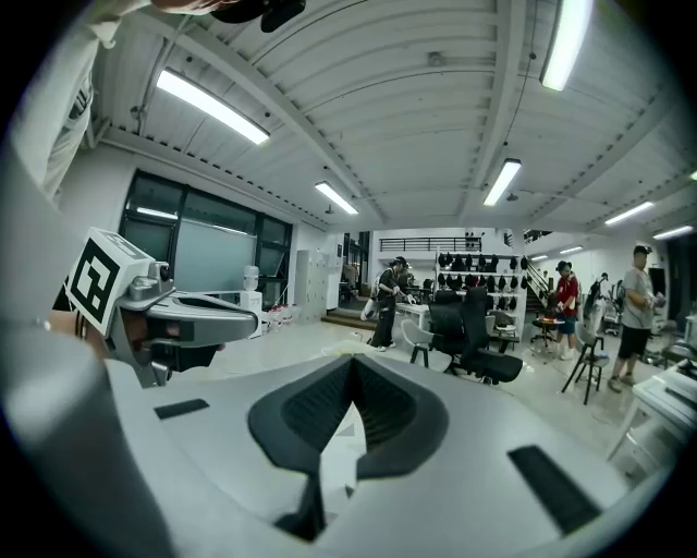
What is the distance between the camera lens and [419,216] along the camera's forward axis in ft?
12.866

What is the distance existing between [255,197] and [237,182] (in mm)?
458

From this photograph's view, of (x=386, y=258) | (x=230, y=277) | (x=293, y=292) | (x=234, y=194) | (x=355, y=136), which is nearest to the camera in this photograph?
(x=355, y=136)

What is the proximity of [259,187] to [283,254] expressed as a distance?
1812 millimetres

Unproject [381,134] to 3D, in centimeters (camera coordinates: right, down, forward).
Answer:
(32.9, -164.9, 154.9)

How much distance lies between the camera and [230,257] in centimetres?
289.8

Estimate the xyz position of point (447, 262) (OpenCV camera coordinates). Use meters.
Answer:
(1.952, -0.298, 3.154)

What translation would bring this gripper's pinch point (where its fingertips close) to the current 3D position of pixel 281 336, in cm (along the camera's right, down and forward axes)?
(-139.3, 111.4, 284.8)

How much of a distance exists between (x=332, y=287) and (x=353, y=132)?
3.843m

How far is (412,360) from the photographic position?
133.7cm

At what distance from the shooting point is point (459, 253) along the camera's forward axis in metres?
3.070

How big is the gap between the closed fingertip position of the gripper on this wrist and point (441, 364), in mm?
1631

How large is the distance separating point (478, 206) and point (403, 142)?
2406 millimetres

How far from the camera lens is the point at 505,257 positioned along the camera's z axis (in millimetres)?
2602

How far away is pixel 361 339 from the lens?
3.119 metres

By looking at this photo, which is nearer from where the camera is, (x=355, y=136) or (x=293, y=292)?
(x=355, y=136)

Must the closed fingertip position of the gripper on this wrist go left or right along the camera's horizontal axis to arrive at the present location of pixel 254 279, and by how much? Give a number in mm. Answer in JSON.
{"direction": "left", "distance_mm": 1800}

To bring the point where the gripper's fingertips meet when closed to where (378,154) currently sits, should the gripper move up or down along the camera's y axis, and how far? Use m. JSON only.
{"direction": "up", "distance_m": 1.701}

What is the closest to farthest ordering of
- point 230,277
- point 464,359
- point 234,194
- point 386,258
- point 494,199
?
point 464,359 < point 494,199 < point 234,194 < point 230,277 < point 386,258

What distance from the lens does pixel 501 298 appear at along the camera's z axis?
8.824 ft

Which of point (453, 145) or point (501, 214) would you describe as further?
point (501, 214)

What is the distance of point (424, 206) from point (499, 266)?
2.127m

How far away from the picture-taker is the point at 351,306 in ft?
17.780

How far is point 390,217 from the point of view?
418.6 centimetres

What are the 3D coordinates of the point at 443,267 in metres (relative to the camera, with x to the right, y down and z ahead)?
(1.901, -0.186, 3.206)

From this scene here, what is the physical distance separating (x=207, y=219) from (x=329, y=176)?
249.1 cm
